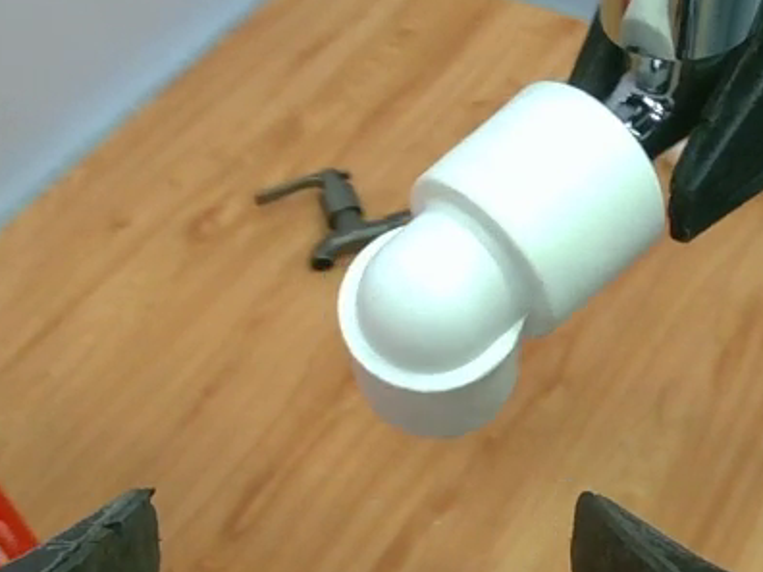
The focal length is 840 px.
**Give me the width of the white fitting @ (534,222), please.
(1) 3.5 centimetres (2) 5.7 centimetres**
(1) 3.5 centimetres

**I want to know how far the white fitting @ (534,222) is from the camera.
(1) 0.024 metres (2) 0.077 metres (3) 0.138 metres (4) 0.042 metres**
(3) 0.138 metres

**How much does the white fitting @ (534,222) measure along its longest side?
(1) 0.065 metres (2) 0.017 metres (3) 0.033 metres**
(1) 0.065 metres

